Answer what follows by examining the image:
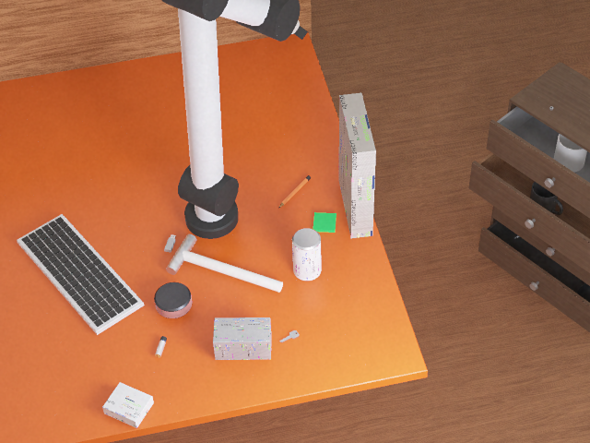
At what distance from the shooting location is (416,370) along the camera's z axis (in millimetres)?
2586

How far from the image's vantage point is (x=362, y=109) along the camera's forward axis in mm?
2703

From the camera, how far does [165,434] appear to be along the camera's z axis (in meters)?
3.452

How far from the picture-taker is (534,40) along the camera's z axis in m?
4.550

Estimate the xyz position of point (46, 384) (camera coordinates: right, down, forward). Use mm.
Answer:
(-549, 360, 2588)

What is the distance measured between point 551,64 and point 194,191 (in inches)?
84.66

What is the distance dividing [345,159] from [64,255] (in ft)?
2.327

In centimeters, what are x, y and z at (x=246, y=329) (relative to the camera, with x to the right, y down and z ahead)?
(-10.7, 23.9, 258.3)

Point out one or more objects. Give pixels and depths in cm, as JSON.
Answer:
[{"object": "box", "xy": [242, 339], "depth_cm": 256.7}, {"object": "can", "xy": [306, 254], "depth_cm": 267.6}]

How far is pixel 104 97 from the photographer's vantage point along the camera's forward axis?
3185 mm

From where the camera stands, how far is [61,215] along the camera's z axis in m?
2.892

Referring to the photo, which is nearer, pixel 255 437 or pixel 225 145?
pixel 225 145

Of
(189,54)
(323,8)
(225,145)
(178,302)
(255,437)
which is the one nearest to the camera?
(189,54)

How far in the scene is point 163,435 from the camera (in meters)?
3.450

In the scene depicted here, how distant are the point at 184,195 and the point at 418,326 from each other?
1175mm

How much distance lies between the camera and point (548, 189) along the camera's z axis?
3.342 m

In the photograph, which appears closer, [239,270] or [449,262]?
[239,270]

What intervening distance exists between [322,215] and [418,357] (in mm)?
464
